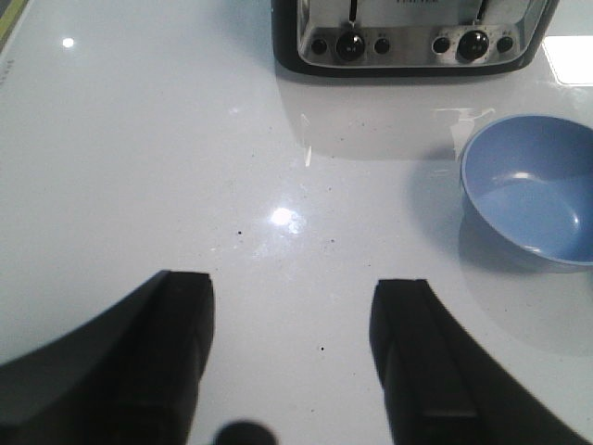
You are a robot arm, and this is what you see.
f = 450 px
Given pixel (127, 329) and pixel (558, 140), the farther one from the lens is pixel (558, 140).
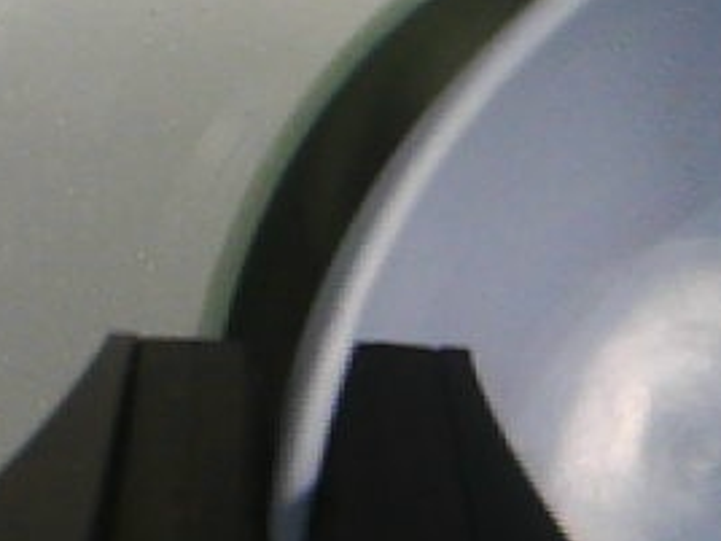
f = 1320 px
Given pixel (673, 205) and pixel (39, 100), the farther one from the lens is pixel (39, 100).
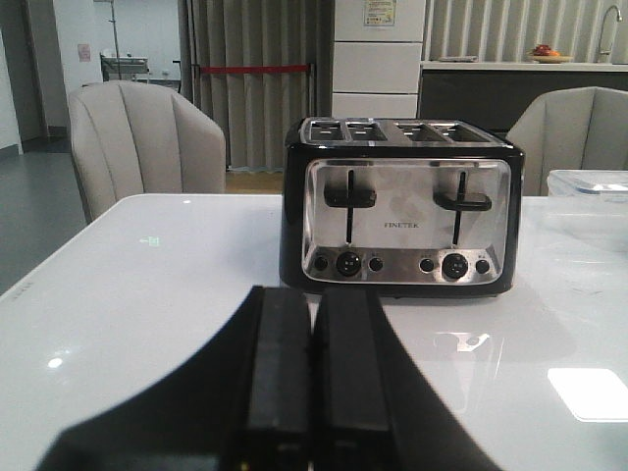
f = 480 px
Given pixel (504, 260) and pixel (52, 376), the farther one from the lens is pixel (504, 260).
